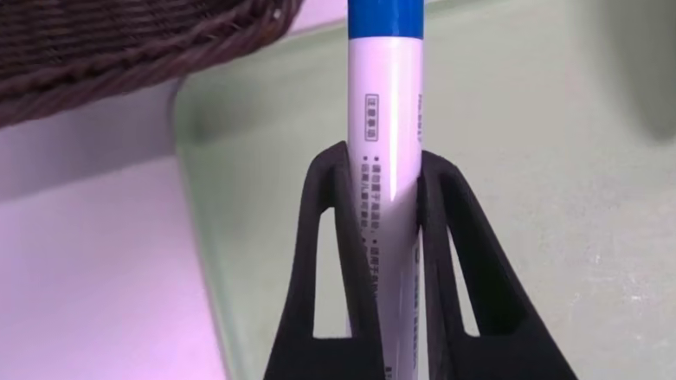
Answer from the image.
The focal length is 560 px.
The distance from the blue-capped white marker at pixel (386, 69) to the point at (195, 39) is 122mm.
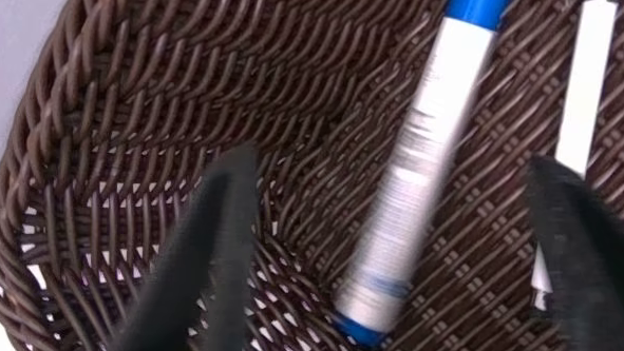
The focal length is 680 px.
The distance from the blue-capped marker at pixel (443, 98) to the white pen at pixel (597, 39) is 46mm.
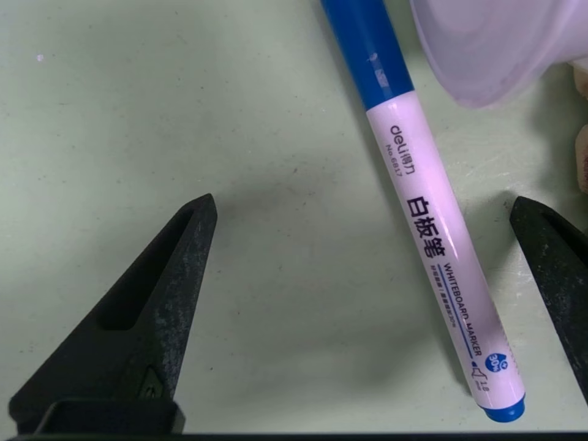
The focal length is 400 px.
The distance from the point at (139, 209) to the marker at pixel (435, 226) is 96mm.
